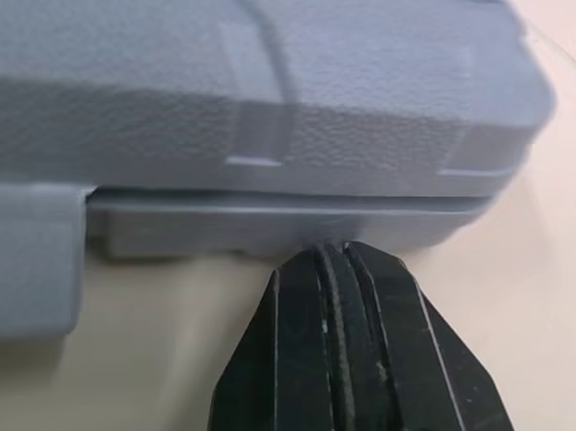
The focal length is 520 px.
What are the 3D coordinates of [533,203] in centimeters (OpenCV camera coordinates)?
(6.6, -0.3, 13.5)

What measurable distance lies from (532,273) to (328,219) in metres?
0.07

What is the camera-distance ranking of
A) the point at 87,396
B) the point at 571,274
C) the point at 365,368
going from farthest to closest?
the point at 571,274 → the point at 87,396 → the point at 365,368

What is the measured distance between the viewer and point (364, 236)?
0.09m

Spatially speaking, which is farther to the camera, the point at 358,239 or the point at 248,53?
the point at 358,239

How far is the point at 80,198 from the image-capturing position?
0.07 metres

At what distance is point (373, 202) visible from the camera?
0.08 m

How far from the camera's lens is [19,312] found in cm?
6.5

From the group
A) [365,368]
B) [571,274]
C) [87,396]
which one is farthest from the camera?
[571,274]

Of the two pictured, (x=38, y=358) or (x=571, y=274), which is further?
(x=571, y=274)

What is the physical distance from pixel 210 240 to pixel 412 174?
3.5cm

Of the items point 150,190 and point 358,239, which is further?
point 358,239

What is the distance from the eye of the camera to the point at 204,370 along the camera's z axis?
0.286 ft

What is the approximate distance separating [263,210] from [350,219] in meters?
0.02

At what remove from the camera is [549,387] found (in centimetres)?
10.4

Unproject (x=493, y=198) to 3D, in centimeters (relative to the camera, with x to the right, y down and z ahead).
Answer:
(3.7, -0.3, 9.1)

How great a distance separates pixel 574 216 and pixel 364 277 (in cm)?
9.0

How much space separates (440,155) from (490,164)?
0.036 feet

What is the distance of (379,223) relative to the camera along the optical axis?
0.09m

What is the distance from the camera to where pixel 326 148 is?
0.07 meters

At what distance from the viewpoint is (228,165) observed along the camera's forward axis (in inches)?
2.72

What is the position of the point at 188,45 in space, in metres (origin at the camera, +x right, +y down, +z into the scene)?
(-0.012, -0.020, 0.061)

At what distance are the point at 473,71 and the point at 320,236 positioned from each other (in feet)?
0.12
